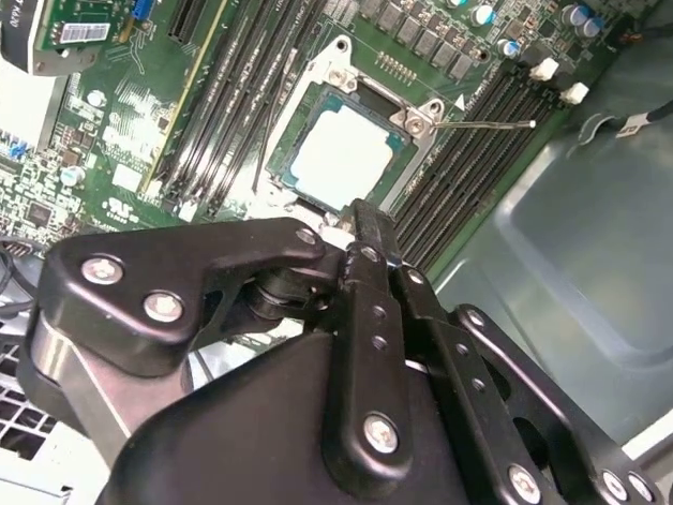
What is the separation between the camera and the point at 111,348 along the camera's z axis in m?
0.065

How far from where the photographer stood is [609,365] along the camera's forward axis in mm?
145

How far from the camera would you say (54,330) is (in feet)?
0.220

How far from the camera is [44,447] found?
233 mm

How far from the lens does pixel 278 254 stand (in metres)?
0.102

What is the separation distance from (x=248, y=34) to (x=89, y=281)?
17.0 centimetres

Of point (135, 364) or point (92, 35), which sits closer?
point (135, 364)

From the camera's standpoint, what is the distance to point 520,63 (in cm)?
19.6

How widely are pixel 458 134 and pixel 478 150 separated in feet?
0.049

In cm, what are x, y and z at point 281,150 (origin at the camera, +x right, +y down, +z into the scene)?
(-2.9, -5.4, 22.4)

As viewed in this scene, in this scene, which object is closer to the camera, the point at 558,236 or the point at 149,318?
the point at 149,318

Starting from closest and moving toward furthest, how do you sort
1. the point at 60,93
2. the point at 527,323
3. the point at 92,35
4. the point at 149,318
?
the point at 149,318 → the point at 92,35 → the point at 527,323 → the point at 60,93

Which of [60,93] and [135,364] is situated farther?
[60,93]

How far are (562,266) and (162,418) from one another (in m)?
0.179

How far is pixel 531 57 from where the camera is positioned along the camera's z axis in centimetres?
19.2

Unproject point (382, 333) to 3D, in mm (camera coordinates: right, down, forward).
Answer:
(9, 17, 86)

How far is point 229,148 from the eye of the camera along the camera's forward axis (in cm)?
22.3

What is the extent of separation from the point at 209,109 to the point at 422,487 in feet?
0.650

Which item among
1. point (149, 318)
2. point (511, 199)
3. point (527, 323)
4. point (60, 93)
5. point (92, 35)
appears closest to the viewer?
point (149, 318)

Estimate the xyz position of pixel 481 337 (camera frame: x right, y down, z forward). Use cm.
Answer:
(3.8, 2.2, 11.2)

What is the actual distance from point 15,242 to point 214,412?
256mm

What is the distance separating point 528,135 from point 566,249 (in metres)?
0.071

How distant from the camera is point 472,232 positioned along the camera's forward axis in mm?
253
